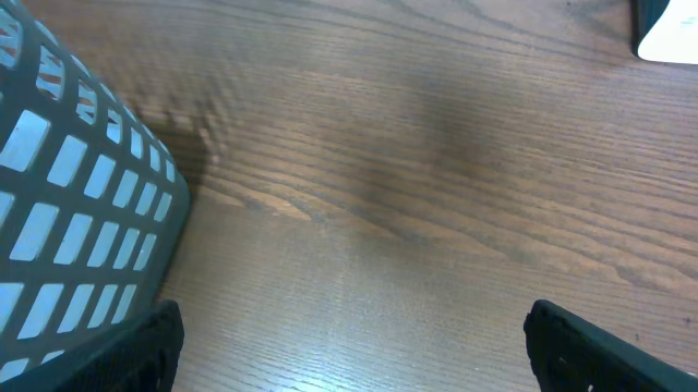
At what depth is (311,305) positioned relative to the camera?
28.2 centimetres

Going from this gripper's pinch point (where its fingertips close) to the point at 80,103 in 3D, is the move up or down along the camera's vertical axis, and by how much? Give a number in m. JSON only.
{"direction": "up", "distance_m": 0.079}

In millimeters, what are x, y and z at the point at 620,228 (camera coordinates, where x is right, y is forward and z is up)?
(213, 278, -24)

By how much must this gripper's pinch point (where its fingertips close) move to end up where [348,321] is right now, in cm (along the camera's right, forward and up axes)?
(-0.1, 18.1, -6.3)

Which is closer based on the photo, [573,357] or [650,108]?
[573,357]

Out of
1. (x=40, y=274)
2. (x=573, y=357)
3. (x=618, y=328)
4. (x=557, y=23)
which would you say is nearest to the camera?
(x=573, y=357)

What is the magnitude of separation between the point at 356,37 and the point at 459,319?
0.28m

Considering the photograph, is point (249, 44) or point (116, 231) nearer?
point (116, 231)

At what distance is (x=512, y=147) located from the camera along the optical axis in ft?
1.00

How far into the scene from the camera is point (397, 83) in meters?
0.33

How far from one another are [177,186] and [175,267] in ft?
0.24

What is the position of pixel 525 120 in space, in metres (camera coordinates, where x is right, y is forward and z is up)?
(0.153, 0.312, 0.068)

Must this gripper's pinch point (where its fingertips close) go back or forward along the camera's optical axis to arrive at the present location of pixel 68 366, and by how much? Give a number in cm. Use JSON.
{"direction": "back", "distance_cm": 3.1}

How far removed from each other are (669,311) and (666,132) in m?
0.15

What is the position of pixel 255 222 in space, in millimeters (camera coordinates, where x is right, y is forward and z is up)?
(-83, 306, -22)

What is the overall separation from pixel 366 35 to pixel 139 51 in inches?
9.55

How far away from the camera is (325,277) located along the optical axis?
0.942 feet

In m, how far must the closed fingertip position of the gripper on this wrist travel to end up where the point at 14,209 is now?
0.15

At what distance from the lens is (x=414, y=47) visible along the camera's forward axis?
13.54 inches

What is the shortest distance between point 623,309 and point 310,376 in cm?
23.9

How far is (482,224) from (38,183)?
0.28 meters

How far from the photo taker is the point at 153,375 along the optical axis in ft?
0.28

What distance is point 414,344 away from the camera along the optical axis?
267 mm

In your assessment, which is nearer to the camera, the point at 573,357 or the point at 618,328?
the point at 573,357

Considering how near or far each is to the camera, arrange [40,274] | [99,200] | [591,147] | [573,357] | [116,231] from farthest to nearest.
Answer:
[591,147], [116,231], [99,200], [40,274], [573,357]

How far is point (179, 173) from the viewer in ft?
0.97

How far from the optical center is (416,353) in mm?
265
